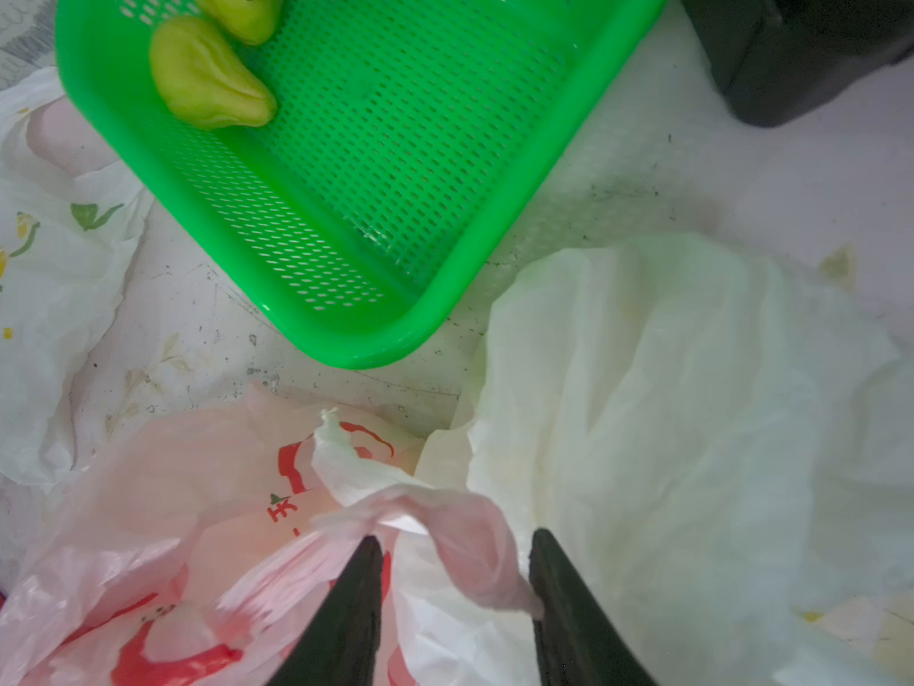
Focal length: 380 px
<question>From the wrist camera view, how far is the dented yellow-green pear located at (211, 91) from the fingertips? I need it in inches.</question>
<answer>approximately 13.9 inches</answer>
<question>From the wrist camera view, how far is the green basket located at (351, 208) from the fingertips? I need it in inches.</question>
<answer>approximately 10.4 inches</answer>
